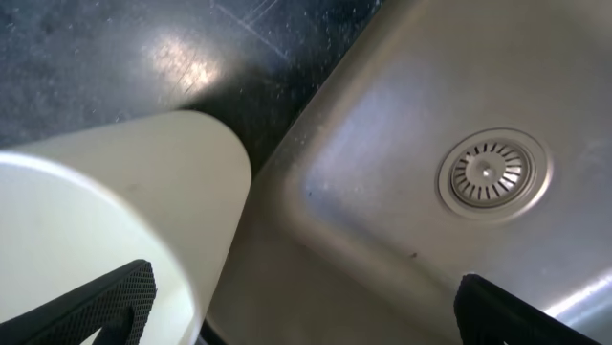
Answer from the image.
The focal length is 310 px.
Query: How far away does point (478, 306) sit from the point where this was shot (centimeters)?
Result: Approximately 8.6 cm.
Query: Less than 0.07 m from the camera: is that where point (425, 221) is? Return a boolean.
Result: False
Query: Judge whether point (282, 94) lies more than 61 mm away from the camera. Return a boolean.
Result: True
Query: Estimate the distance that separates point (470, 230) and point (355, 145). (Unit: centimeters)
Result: Approximately 7.7 cm.
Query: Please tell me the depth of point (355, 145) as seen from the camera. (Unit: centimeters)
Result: Approximately 15.0 cm.
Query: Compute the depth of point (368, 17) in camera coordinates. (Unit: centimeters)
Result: Approximately 12.4 cm.
